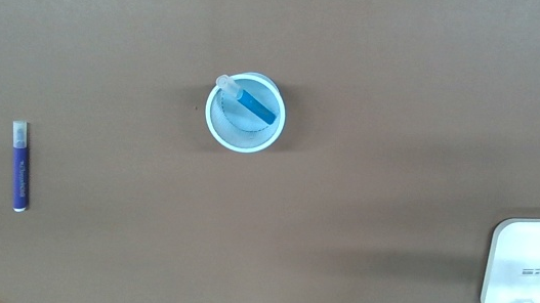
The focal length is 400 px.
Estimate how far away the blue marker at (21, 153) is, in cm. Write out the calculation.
True size: about 13.1 cm
Edge pixels: (21, 121), (21, 211)
Size in pixels = 211 - 121 = 90 px
Distance from the camera = focal length * true size / size in pixels = 400 * 13.1 / 90 = 58.2 cm
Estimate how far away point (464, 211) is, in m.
0.602
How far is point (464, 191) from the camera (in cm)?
59.3
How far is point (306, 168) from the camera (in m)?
0.573
